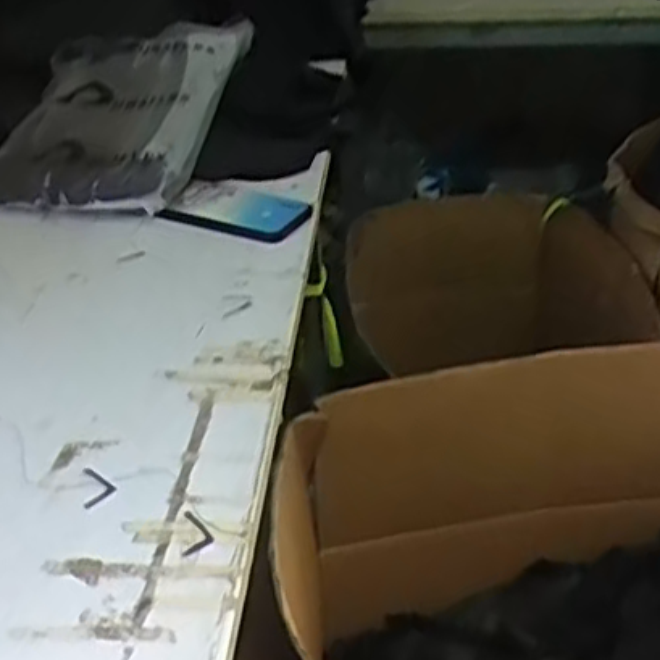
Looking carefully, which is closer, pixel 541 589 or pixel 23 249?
pixel 23 249

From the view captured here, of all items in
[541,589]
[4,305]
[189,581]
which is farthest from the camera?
[541,589]

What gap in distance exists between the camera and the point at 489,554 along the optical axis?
3.779ft

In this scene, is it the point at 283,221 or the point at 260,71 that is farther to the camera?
the point at 260,71

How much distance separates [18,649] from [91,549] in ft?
0.256

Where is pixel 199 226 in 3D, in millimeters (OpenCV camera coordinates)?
(-133, -105, 924)

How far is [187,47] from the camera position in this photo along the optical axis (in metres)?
1.054

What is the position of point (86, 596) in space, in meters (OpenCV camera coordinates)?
(-0.146, 0.160, 0.537)

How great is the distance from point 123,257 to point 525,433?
1.801ft

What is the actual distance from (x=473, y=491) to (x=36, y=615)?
0.811 meters

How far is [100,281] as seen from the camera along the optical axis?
83.1 cm

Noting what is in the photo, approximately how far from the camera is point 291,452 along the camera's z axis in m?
0.930

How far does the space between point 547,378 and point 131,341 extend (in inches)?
19.45

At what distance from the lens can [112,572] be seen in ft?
1.807

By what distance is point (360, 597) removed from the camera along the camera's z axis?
46.58 inches

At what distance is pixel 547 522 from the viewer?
113.2 centimetres

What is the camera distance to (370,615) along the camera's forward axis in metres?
1.190

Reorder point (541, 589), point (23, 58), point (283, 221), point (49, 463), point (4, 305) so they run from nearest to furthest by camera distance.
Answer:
point (49, 463) → point (4, 305) → point (283, 221) → point (541, 589) → point (23, 58)

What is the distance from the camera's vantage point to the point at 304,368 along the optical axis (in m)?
1.195

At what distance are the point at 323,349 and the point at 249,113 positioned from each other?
330 millimetres

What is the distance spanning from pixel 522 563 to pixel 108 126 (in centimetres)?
73.1

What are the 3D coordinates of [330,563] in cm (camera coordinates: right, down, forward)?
(0.0, 30.0, 115.3)

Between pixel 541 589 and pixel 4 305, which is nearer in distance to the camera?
pixel 4 305
